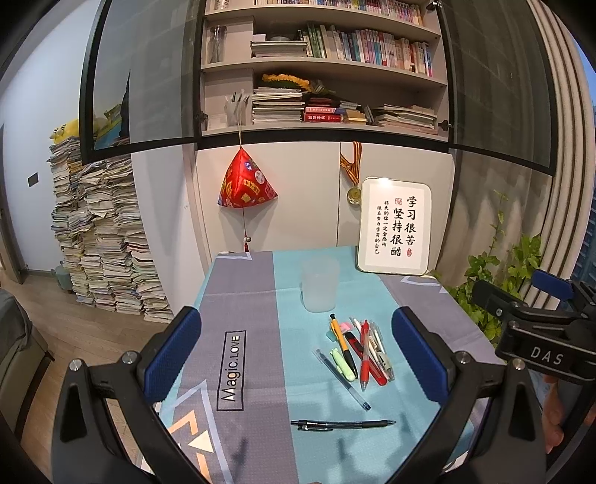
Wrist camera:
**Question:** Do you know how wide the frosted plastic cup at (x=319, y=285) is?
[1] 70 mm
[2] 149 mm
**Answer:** [1] 70 mm

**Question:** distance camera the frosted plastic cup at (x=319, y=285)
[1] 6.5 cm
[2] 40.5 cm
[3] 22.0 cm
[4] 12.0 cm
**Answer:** [2] 40.5 cm

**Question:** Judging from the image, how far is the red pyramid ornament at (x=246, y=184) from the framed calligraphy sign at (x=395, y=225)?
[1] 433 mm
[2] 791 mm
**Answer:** [1] 433 mm

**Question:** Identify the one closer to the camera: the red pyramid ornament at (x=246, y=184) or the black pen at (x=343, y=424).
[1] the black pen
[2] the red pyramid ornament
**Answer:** [1] the black pen

